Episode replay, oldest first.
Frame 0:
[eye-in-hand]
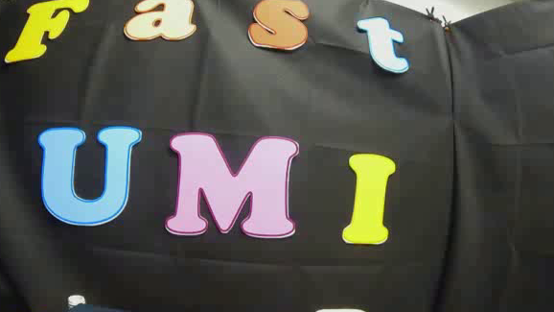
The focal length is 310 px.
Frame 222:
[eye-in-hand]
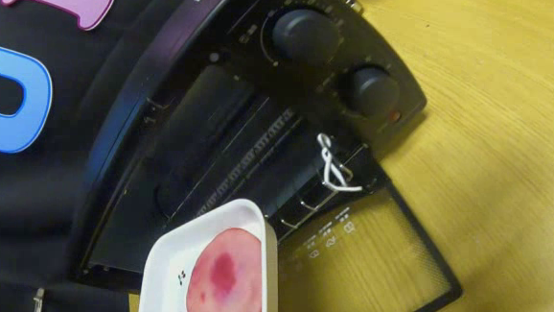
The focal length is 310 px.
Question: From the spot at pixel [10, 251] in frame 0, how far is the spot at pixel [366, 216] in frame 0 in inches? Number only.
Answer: 44.7

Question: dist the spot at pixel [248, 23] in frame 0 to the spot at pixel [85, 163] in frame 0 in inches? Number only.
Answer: 28.1

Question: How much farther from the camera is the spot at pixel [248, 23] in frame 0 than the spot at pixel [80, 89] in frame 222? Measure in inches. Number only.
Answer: 13.3

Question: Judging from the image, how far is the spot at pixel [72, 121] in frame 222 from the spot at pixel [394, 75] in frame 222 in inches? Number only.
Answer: 29.1

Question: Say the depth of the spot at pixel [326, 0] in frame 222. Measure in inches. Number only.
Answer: 6.1

